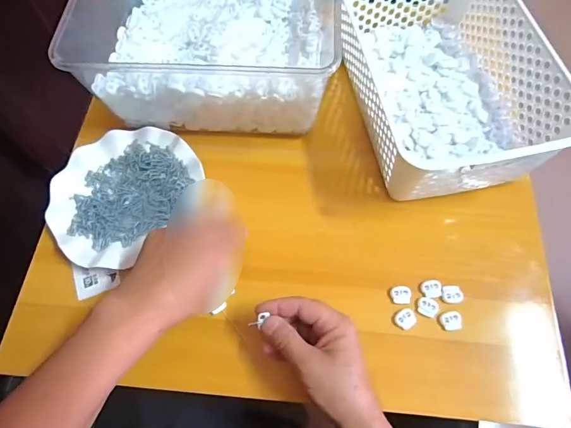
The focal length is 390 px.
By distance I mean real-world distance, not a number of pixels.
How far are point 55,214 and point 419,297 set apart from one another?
43.4 centimetres

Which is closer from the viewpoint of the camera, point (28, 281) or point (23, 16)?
point (28, 281)

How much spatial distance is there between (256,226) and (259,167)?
0.08 meters

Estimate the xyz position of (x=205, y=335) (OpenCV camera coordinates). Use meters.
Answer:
(-0.084, 0.128, 0.408)

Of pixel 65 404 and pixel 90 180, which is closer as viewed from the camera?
pixel 65 404

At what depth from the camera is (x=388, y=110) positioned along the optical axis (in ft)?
1.60

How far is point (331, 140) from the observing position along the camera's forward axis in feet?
1.70

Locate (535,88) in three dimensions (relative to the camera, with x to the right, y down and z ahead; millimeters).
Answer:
(289, -145, 448)

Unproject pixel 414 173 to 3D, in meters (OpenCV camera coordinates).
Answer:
(0.138, -0.044, 0.415)

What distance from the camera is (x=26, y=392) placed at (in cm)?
29.3

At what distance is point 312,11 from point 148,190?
0.32 meters

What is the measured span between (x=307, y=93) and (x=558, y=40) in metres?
1.83

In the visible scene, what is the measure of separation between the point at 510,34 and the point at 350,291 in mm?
371

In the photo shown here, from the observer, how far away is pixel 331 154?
1.675ft

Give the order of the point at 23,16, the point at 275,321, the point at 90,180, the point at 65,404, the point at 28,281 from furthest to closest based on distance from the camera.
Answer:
the point at 23,16 → the point at 90,180 → the point at 28,281 → the point at 275,321 → the point at 65,404

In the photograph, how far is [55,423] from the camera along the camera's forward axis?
0.956 ft

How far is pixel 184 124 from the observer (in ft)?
1.66

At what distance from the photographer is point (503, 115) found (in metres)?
0.50

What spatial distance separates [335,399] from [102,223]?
12.92 inches

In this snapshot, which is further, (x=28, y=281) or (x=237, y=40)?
(x=237, y=40)

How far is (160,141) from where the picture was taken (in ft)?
1.64

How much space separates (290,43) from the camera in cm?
49.9

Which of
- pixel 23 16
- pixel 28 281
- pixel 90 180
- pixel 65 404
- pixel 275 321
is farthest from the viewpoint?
pixel 23 16
